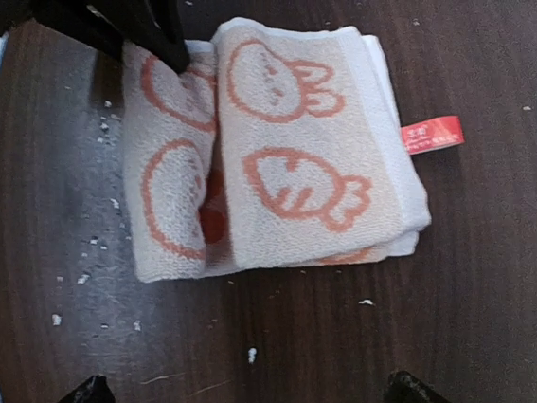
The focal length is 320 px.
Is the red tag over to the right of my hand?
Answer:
yes
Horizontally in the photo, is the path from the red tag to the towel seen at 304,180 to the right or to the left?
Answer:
left
